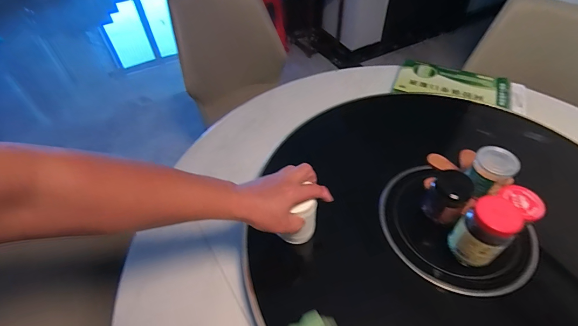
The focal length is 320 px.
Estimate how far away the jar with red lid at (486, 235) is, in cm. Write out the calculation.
Endpoints: (512, 203), (457, 260)
Actual size ≈ 12.7 cm
Size in pixels = √((512 − 457)² + (260 − 203)²) = 79 px
Distance from the camera = focal length × actual size ÷ size in pixels = 320 × 12.7 ÷ 79 = 51.4 cm
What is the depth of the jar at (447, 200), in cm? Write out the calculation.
Endpoints: (462, 172), (431, 220)
Actual size ≈ 10.3 cm
Size in pixels = √((462 − 431)² + (220 − 172)²) = 57 px
Distance from the camera = focal length × actual size ÷ size in pixels = 320 × 10.3 ÷ 57 = 57.8 cm
